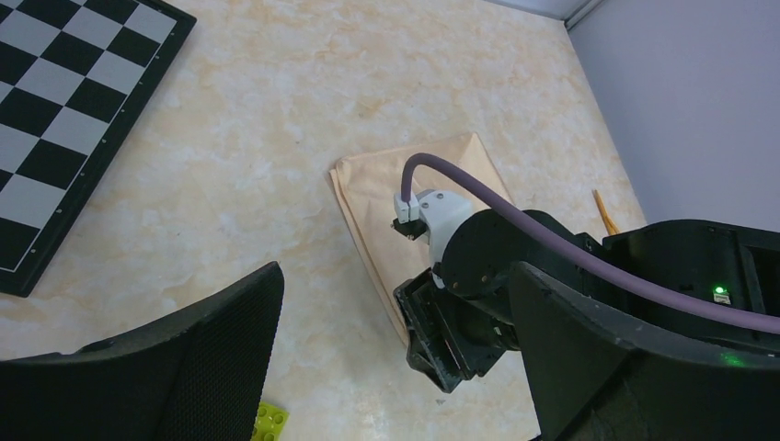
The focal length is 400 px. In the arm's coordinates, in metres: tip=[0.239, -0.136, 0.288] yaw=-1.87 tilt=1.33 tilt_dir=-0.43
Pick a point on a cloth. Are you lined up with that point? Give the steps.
Cloth: at (366, 174)
Spot straight below the gripper: (264, 348)
Gap right in the image ≈ 0.094 m
Gap up in the image ≈ 0.211 m
Image right, in the arm's axes = (cos(yaw), sin(yaw)) = (cos(-1.87), sin(-1.87)) = (-0.295, -0.956)
Image up, in the arm's axes = (-sin(yaw), cos(yaw)) = (0.956, -0.295)
Move = gap right · image right + gap up · image up = 0.094 · (-0.295, -0.956) + 0.211 · (0.956, -0.295) = (0.174, -0.152) m
Goal = tip + move = (0.239, -0.136) + (0.174, -0.152) = (0.413, -0.288) m
Distance to move = √(0.174² + (-0.152)²) = 0.231 m
Lined up (within 0.02 m)? 0.231 ≥ 0.02, so no
